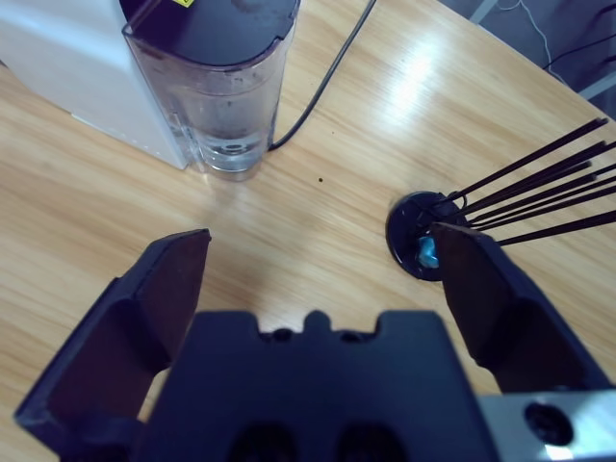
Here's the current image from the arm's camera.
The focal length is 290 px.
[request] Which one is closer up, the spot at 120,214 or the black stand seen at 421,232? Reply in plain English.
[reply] Of the spot at 120,214 and the black stand seen at 421,232, the lower depth value goes to the spot at 120,214.
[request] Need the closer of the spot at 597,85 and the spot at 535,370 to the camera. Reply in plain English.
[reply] Between the spot at 535,370 and the spot at 597,85, the nearer to the camera turns out to be the spot at 535,370.
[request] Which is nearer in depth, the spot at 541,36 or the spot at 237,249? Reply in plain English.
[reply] When the spot at 541,36 and the spot at 237,249 are compared by distance to the camera, the closer is the spot at 237,249.
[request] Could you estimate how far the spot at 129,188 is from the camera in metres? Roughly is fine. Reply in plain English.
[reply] In camera coordinates, the spot at 129,188 has a depth of 0.29 metres.
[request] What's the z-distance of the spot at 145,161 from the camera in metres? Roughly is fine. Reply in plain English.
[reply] Seen from the camera, the spot at 145,161 lies at a depth of 0.30 metres.
